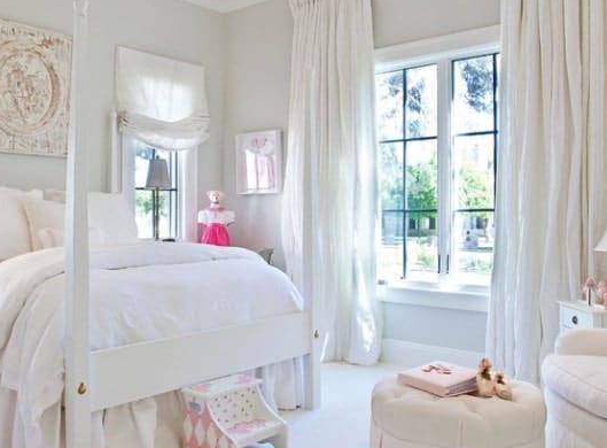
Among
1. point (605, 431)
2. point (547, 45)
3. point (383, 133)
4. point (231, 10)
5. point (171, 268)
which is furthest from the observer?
point (231, 10)

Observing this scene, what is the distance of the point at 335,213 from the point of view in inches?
170

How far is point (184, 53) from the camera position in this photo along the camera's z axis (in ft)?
16.2

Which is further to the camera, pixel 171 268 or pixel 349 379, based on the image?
pixel 349 379

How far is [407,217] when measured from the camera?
4196mm

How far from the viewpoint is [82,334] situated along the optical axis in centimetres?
216

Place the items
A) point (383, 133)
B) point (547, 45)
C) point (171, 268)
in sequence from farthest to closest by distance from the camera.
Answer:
point (383, 133) → point (547, 45) → point (171, 268)

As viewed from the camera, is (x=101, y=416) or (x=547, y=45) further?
(x=547, y=45)

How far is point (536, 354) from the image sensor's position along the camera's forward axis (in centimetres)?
340

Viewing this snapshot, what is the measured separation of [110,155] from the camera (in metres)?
4.41

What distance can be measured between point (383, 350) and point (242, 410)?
1886 millimetres

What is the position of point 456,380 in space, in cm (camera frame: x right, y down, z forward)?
(59, 60, 235)

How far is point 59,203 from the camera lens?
11.8 ft

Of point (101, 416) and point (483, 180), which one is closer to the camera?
point (101, 416)

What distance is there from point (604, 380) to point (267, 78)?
11.6 feet

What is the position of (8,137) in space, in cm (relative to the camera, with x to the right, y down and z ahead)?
(-189, -56, 382)

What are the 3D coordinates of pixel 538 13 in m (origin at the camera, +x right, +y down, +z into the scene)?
(1.34, -1.20, 3.42)

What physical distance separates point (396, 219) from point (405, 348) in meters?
0.89

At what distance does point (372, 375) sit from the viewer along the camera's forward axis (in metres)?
3.91

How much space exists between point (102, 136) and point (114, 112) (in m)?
0.20

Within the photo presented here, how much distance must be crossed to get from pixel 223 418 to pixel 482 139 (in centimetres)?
243

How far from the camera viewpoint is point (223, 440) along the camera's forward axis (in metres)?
2.38

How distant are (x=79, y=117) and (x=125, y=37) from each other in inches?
100
